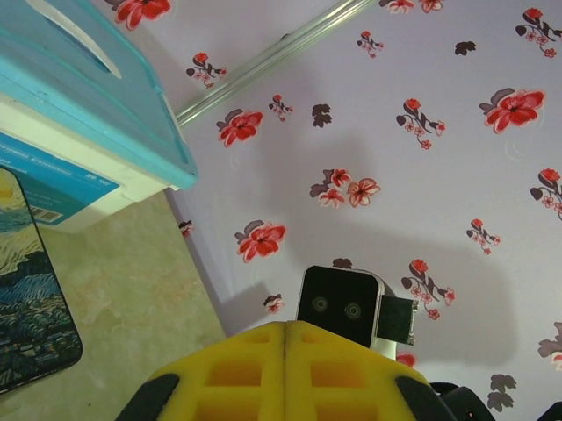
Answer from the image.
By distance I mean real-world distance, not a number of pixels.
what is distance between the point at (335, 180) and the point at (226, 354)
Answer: 27.7in
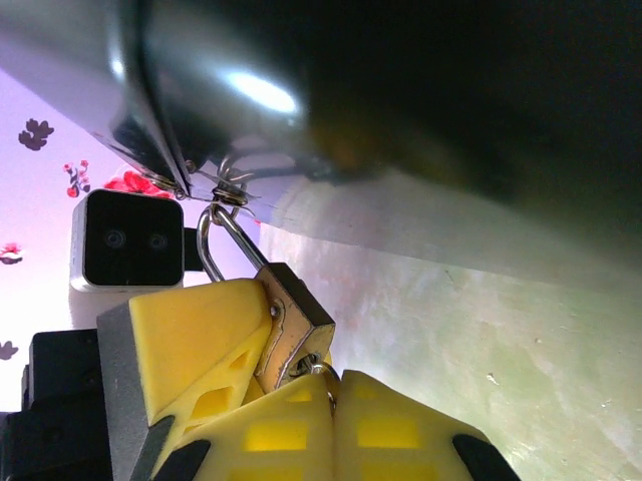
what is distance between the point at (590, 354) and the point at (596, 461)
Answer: 1.1in
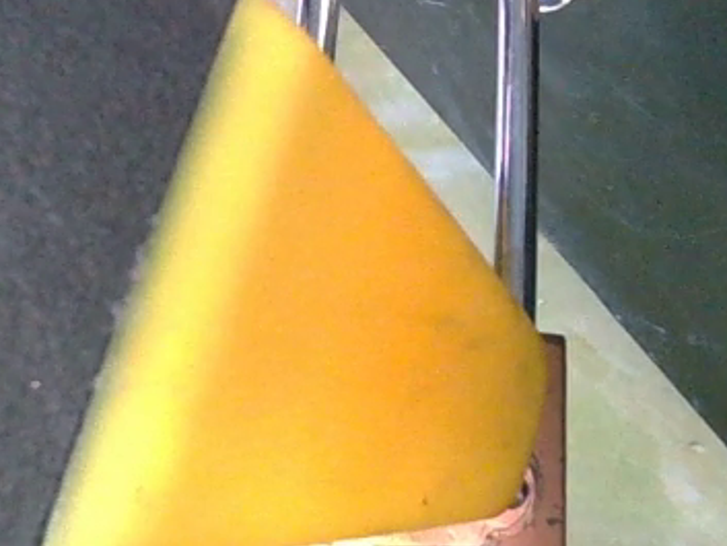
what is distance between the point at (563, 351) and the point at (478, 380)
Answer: 0.5in
